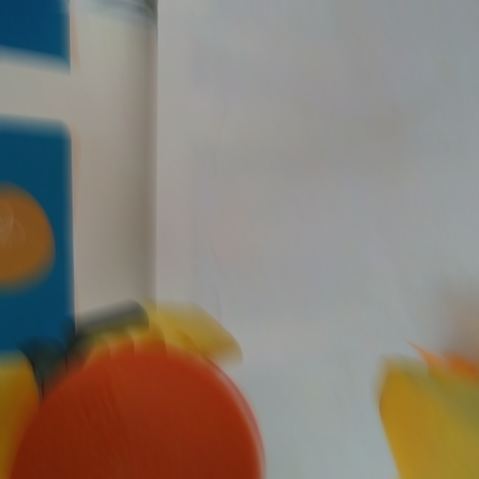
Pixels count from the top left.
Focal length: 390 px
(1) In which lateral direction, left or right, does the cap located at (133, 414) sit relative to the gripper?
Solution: Left
